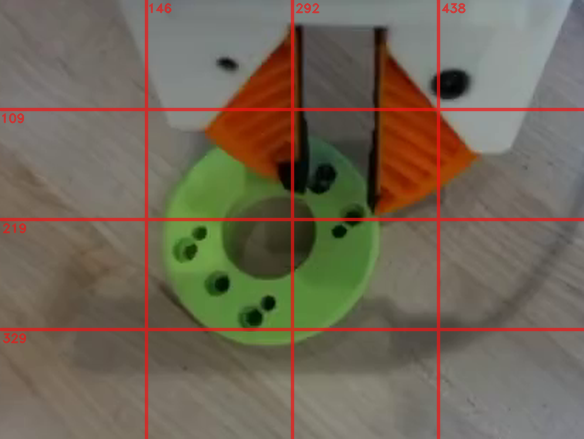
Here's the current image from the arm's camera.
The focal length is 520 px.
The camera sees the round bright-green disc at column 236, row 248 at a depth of 0.227 m.
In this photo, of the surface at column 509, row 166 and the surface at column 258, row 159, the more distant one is the surface at column 509, row 166.
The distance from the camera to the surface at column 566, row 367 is 0.202 m.
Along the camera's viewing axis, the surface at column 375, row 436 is 0.208 m out.
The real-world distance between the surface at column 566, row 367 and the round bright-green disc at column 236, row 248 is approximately 0.146 m.
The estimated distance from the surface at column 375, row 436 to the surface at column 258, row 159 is 0.120 m.
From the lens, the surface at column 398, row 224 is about 0.222 m away.
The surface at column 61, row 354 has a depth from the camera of 0.232 m.
